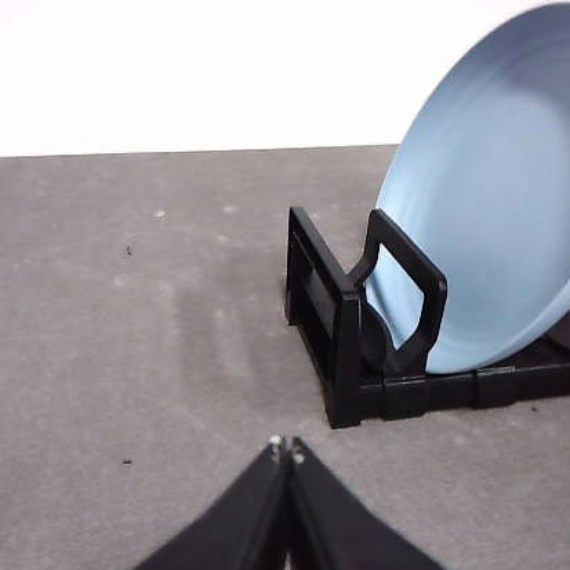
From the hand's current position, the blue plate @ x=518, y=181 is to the right.
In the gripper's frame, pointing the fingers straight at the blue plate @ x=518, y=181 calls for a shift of 0.127 metres to the right and 0.028 metres up.
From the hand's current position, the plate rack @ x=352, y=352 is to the right.
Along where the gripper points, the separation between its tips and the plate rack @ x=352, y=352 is 0.170 metres.
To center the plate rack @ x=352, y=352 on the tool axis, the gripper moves 0.033 metres to the right and 0.046 metres down.
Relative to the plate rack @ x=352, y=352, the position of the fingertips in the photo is lower.
